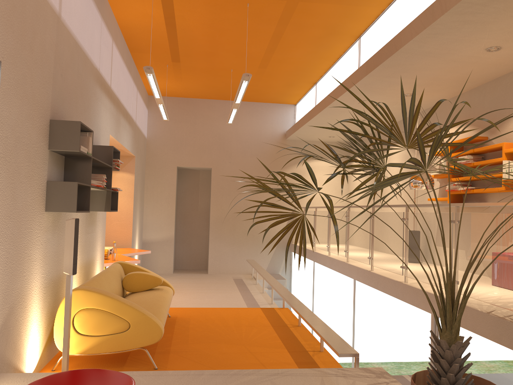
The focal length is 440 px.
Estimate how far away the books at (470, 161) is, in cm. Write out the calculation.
Edges: (457, 162), (483, 160)
Physical size ≈ 34.7 cm
Apparent size = √((483 − 457)² + (162 − 160)²) = 26 px
Distance from the camera = focal length × physical size ÷ apparent size = 440 × 34.7 ÷ 26 = 587.2 cm
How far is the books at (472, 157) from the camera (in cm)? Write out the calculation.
Edges: (458, 157), (484, 157)
Physical size ≈ 34.4 cm
Apparent size = 484 − 458 = 26 px
Distance from the camera = focal length × physical size ÷ apparent size = 440 × 34.4 ÷ 26 = 582.2 cm
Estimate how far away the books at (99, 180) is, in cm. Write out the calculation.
Edges: (91, 179), (107, 181)
Physical size ≈ 17.6 cm
Apparent size = √((107 − 91)² + (181 − 179)²) = 16 px
Distance from the camera = focal length × physical size ÷ apparent size = 440 × 17.6 ÷ 16 = 484.0 cm
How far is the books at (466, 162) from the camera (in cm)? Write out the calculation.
Edges: (458, 162), (473, 161)
Physical size ≈ 20.4 cm
Apparent size = √((473 − 458)² + (162 − 161)²) = 15 px
Distance from the camera = focal length × physical size ÷ apparent size = 440 × 20.4 ÷ 15 = 598.4 cm
